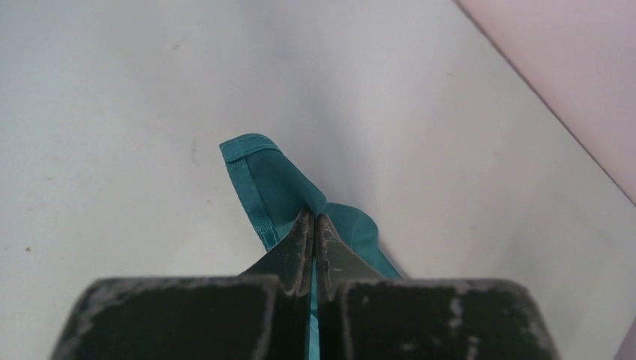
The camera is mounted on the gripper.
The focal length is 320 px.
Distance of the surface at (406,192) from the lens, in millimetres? 332 mm.
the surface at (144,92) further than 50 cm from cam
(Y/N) N.
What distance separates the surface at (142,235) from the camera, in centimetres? 23.8 cm.
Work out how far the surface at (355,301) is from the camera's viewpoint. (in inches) 1.3 in.
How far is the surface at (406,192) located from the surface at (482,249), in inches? 6.1 in.
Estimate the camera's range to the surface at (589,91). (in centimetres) 34.5 cm.
